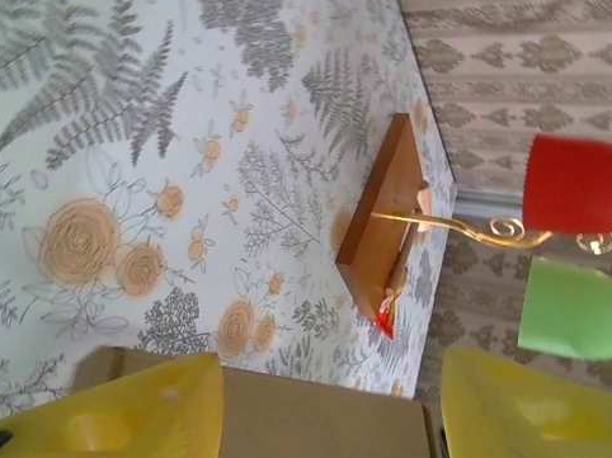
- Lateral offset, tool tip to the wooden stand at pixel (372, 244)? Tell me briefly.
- It's 5 cm right.
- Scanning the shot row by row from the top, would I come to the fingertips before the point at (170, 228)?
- No.
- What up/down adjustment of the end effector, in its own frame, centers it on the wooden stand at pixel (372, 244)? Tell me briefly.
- Go 20 cm down.
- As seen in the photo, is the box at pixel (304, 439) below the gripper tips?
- Yes.
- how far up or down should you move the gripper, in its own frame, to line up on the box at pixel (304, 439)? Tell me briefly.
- You'd move 14 cm down.
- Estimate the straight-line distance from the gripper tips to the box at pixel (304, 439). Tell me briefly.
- 17 cm from the fingertips.
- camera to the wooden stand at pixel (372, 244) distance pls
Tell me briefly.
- It's about 52 cm away.
